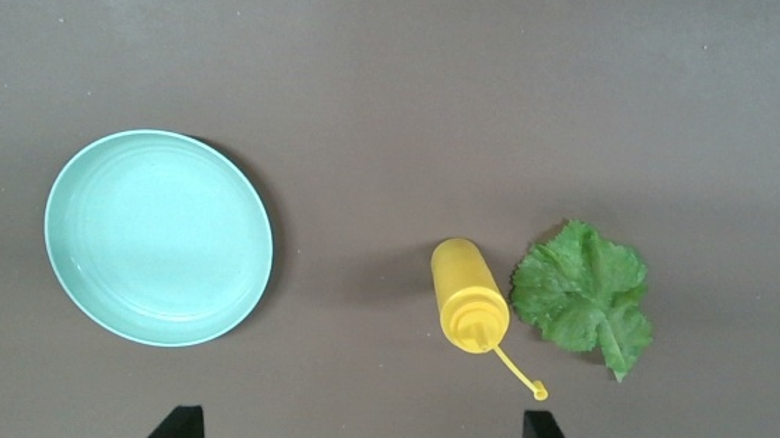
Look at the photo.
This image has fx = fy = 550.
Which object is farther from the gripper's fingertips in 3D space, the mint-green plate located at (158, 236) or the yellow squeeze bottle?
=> The mint-green plate.
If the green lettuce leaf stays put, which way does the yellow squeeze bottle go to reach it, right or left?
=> Right.
